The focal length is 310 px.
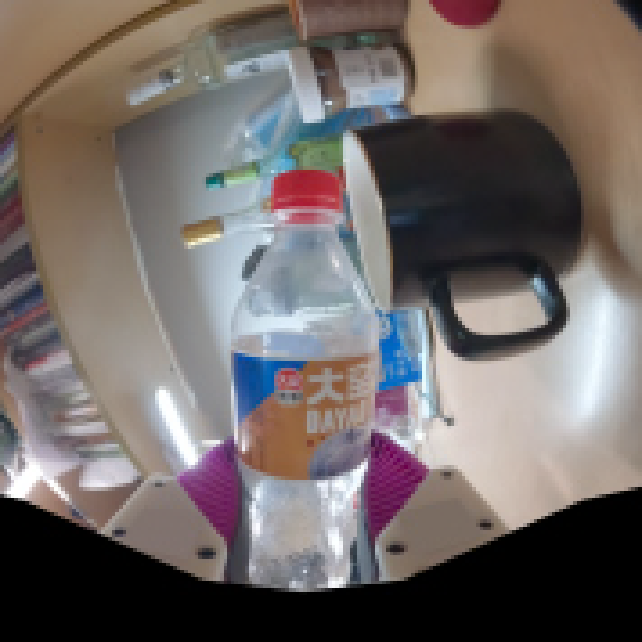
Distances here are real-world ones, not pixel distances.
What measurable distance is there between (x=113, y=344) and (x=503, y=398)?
51.1 centimetres

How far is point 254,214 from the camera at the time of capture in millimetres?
366

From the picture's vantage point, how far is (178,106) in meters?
0.539

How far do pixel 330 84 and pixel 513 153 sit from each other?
0.684ft

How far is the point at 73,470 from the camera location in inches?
20.59

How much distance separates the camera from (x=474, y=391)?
278mm

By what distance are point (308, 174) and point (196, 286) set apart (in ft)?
2.111

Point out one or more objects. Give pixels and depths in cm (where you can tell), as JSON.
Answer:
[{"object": "clear plastic water bottle", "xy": [304, 355]}, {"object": "black mug", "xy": [470, 214], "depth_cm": 10.1}, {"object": "brown jar", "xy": [351, 73], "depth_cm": 22.1}, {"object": "pale round table", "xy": [589, 409]}]

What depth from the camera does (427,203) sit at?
102 millimetres

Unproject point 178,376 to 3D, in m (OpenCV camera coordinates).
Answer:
(-0.302, 0.123, 0.619)

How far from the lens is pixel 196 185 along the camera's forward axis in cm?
60.6

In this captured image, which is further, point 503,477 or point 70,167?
point 70,167

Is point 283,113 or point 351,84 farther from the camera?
point 283,113

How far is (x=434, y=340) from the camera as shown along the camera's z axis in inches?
15.54

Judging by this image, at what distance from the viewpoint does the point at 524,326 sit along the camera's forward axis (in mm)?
174

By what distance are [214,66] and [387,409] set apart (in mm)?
624

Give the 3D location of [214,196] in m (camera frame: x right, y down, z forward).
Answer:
(-0.229, -0.268, 0.616)

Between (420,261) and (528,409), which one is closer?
(420,261)
